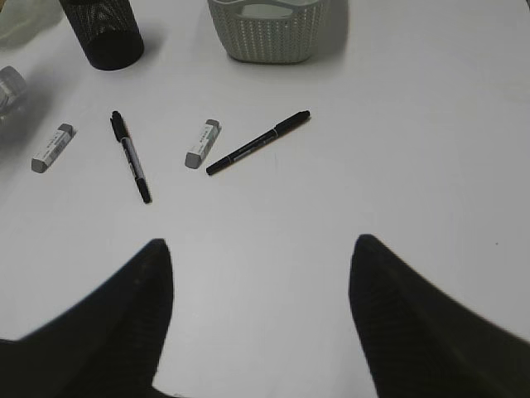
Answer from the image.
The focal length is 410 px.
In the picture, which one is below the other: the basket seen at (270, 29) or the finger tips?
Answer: The finger tips.
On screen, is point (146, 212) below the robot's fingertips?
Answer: No.
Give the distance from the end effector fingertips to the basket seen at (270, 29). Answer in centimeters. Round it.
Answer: 41 cm.
